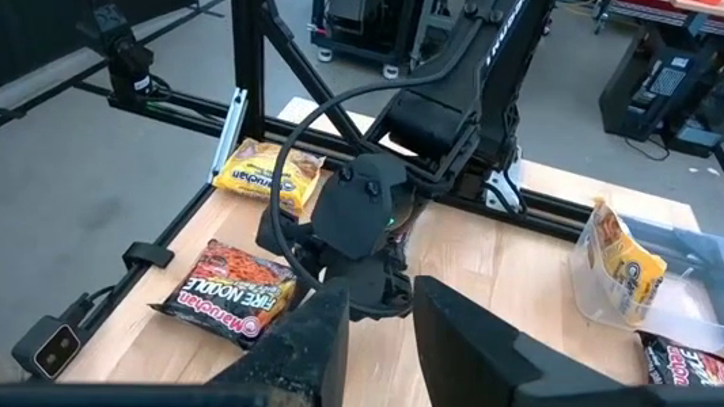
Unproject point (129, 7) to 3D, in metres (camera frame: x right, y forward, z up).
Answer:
(-1.432, 2.632, 1.208)

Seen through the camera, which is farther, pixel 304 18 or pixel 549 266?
pixel 304 18

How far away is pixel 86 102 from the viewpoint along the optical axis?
2157mm

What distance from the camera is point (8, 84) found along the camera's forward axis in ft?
6.925

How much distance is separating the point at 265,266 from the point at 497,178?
1.300ft

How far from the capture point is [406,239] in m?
0.619

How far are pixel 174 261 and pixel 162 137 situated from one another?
1701 millimetres

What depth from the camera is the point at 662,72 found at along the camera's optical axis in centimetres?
242.2

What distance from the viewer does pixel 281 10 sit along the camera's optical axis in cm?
332.6

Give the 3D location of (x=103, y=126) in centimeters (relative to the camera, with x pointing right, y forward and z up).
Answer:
(-124.0, 203.0, 36.8)

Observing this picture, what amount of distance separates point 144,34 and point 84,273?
1918 millimetres

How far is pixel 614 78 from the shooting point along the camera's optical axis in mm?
2866

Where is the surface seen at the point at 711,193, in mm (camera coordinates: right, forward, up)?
(1807, 2365, 50)

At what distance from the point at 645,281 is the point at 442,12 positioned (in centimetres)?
258.0

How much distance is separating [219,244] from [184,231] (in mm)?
73

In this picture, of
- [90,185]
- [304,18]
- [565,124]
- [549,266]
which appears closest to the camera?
[549,266]

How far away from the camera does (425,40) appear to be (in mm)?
2785

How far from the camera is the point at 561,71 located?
3258 mm

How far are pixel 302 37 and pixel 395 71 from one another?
0.700 metres

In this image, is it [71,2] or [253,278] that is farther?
[71,2]

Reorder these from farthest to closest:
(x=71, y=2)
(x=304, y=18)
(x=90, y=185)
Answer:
1. (x=304, y=18)
2. (x=71, y=2)
3. (x=90, y=185)

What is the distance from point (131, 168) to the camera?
1.844 m
